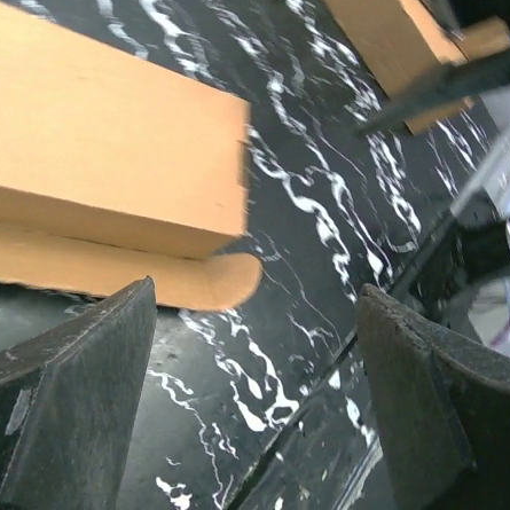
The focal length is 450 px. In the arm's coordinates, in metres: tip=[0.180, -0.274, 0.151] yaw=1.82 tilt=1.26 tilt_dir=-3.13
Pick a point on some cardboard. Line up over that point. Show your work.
Cardboard: pixel (67, 165)
Where the gripper would land: (113, 331)
Gap right in the picture ≈ -0.048 m
Gap up in the picture ≈ 0.068 m
Picture right, in the arm's axes = (cos(yaw), sin(yaw)) = (cos(1.82), sin(1.82)) = (-0.247, 0.969)
Picture up, in the arm's axes = (-sin(yaw), cos(yaw)) = (-0.969, -0.247)
Move = gap right × picture right + gap up × picture up = -0.048 × (-0.247, 0.969) + 0.068 × (-0.969, -0.247) = (-0.054, -0.063) m
Goal = tip + move = (0.180, -0.274) + (-0.054, -0.063) = (0.126, -0.337) m
Length of the move = √((-0.054)² + (-0.063)²) = 0.083 m
Already lined up (within 0.02 m)? 0.083 ≥ 0.02, so no
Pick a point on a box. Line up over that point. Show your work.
Box: pixel (390, 28)
Where the gripper would land: (113, 331)
Gap right in the picture ≈ 0.219 m
Gap up in the picture ≈ 0.298 m
Picture right, in the arm's axes = (cos(yaw), sin(yaw)) = (cos(1.82), sin(1.82)) = (-0.247, 0.969)
Picture up, in the arm's axes = (-sin(yaw), cos(yaw)) = (-0.969, -0.247)
Move = gap right × picture right + gap up × picture up = 0.219 × (-0.247, 0.969) + 0.298 × (-0.969, -0.247) = (-0.343, 0.139) m
Goal = tip + move = (0.180, -0.274) + (-0.343, 0.139) = (-0.163, -0.135) m
Length of the move = √((-0.343)² + 0.139²) = 0.370 m
Already lined up (within 0.02 m)? 0.370 ≥ 0.02, so no
